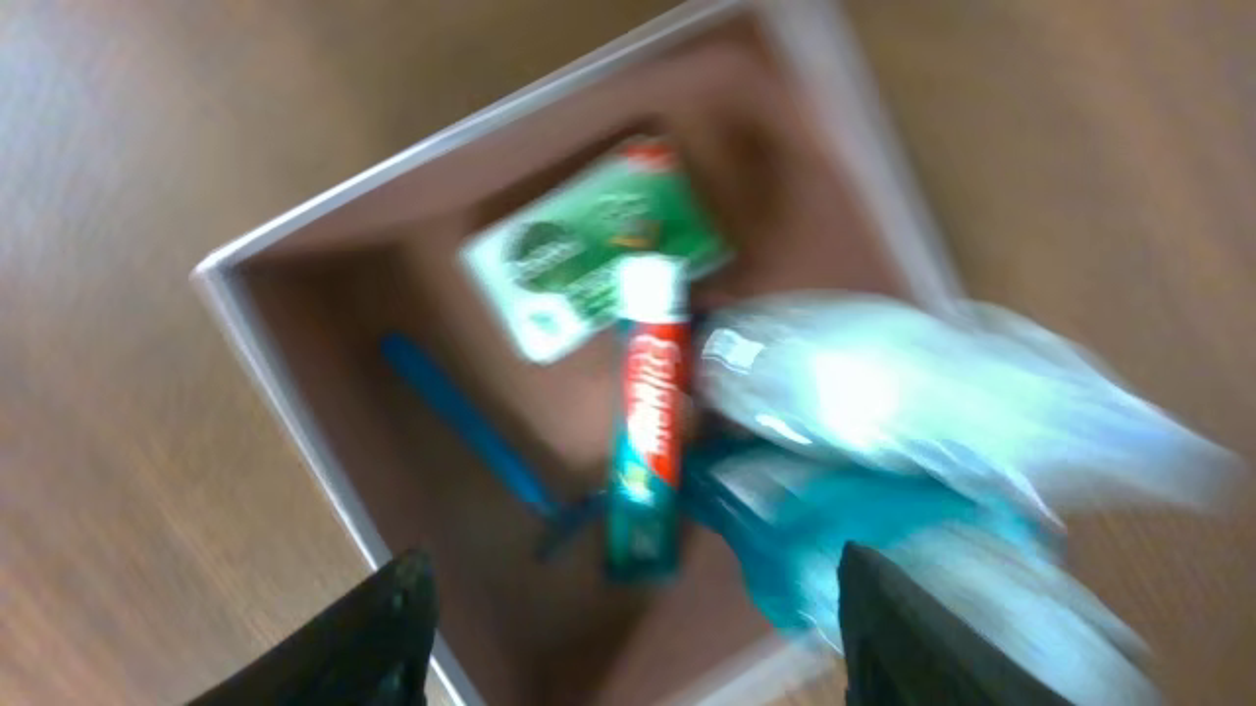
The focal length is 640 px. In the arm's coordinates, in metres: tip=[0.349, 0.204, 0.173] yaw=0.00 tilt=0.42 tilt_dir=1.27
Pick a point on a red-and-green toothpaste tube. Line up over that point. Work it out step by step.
Red-and-green toothpaste tube: pixel (642, 518)
Spot straight below the gripper: (569, 418)
Gap right in the image ~ 0.030 m
Gap up in the image ~ -0.040 m
Image right, in the arm's axes = (cos(yaw), sin(yaw)) = (cos(0.00), sin(0.00)) = (1.000, 0.000)
Image up, in the arm's axes = (-sin(yaw), cos(yaw)) = (0.000, 1.000)
Move = gap right * image right + gap up * image up = 0.030 * (1.000, 0.000) + (-0.040) * (0.000, 1.000) = (0.030, -0.040) m
Goal = tip + move = (0.349, 0.204) + (0.030, -0.040) = (0.379, 0.164) m
Length of the move = sqrt(0.030**2 + (-0.040)**2) = 0.050 m
Already lined up (within 0.02 m)? 0.050 >= 0.02, so no
